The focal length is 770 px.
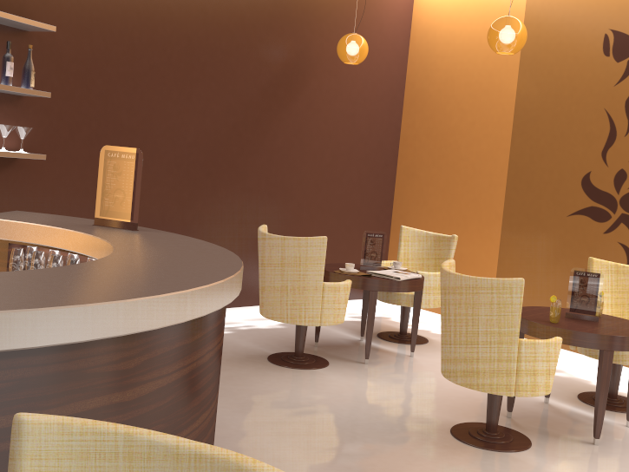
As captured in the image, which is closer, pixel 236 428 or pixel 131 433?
pixel 131 433

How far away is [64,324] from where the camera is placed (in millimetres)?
1971

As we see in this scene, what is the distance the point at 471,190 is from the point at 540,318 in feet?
9.70

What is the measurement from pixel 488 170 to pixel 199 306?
5562mm

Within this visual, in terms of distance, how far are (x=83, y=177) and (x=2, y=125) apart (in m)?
0.95

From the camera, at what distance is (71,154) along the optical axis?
18.9 feet

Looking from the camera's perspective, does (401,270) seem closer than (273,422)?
No

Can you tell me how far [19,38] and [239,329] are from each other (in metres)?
3.05

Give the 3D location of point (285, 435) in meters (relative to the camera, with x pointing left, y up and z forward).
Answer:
(0.16, -1.11, 4.35)

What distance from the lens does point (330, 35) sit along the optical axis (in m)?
7.69

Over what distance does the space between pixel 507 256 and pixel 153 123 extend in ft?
11.5

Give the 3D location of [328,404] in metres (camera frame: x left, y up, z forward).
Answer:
(-0.09, -1.08, 4.97)

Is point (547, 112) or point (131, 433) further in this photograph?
point (547, 112)

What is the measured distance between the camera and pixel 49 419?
4.68ft

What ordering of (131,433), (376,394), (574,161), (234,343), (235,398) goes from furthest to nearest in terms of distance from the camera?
(574,161) > (234,343) > (376,394) > (235,398) > (131,433)

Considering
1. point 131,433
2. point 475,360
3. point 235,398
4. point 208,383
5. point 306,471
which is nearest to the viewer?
point 131,433

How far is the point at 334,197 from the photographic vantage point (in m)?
8.02

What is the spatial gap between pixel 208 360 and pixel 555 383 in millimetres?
4054

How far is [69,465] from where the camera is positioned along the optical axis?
4.69 ft

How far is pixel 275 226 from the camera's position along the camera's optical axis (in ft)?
24.8

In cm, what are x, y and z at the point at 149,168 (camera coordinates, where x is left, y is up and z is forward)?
(137, 56, 641)

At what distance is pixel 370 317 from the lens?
6.03 meters

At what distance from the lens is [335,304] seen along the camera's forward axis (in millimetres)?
5682
